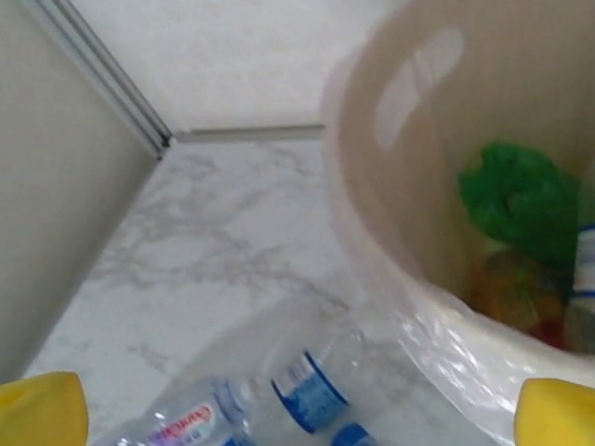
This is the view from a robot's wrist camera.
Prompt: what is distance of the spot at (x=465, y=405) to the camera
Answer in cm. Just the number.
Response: 16.4

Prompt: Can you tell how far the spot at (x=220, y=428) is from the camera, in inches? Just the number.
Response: 18.8

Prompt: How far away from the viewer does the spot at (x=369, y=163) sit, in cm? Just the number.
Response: 26.6

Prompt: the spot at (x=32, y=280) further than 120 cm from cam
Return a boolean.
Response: false

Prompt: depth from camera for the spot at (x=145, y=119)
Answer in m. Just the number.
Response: 0.886

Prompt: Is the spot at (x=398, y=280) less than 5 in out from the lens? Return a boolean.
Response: false

